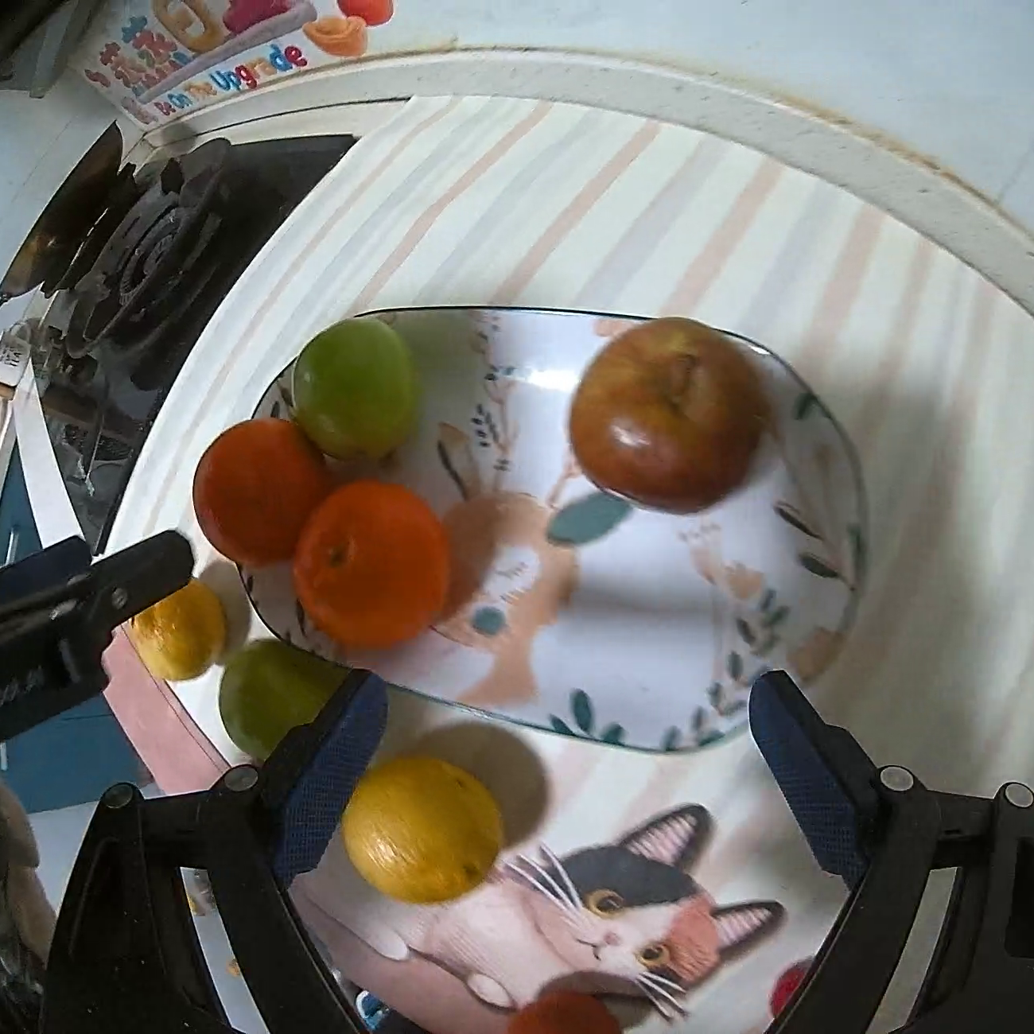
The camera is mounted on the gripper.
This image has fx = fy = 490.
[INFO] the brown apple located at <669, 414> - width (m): 0.057
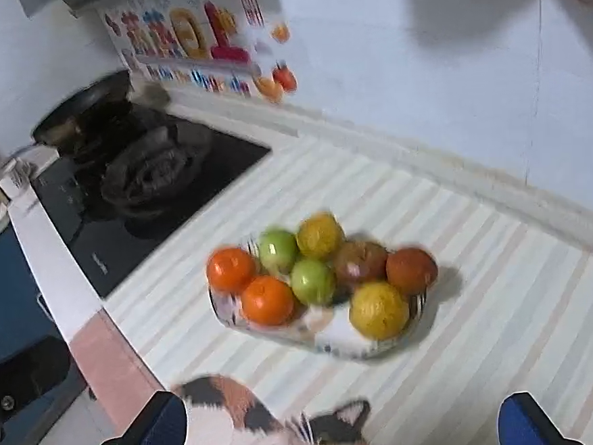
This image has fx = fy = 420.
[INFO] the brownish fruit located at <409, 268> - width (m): 0.052
